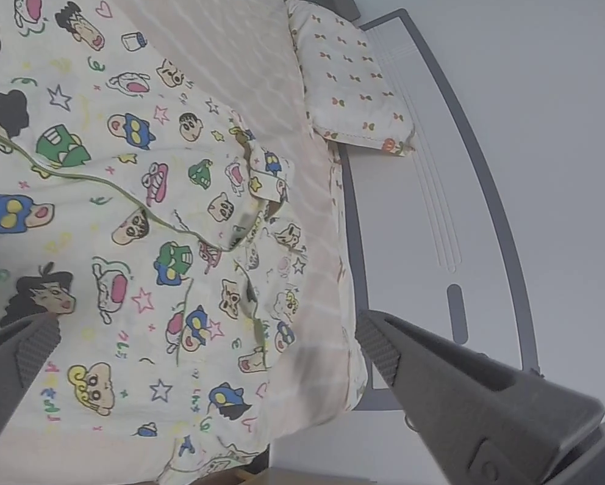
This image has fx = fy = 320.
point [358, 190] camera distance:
1.061 meters
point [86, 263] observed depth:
0.216 meters
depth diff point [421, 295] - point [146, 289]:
0.627 meters
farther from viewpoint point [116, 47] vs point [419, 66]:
point [419, 66]
